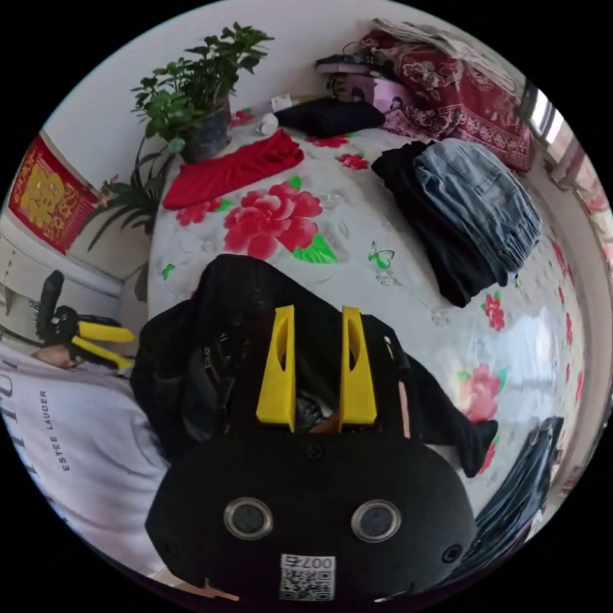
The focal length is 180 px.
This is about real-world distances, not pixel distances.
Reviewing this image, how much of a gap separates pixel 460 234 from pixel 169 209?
627 mm

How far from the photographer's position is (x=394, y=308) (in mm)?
246

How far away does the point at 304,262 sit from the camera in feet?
0.887

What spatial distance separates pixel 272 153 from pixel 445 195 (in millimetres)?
372

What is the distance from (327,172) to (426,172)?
0.206m

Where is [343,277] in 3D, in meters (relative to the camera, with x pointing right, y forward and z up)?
(0.053, 0.261, 0.053)

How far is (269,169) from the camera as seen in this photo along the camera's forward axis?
1.040 ft

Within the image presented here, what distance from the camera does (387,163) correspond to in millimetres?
252

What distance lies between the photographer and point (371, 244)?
27.2 centimetres

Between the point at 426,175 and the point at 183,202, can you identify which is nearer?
the point at 426,175

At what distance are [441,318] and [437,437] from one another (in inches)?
7.17

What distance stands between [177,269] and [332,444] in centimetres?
37.0

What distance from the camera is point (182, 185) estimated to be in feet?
1.012

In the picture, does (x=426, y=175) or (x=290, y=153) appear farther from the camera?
(x=290, y=153)

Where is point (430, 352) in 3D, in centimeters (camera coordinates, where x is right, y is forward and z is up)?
(18.4, 22.9, -5.9)

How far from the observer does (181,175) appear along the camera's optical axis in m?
0.318

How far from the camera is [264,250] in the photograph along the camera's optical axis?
280 millimetres

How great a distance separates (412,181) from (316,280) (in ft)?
0.833

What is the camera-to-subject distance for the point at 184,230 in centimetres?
30.3

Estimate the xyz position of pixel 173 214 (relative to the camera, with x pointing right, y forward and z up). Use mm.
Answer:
(-324, 317, 235)
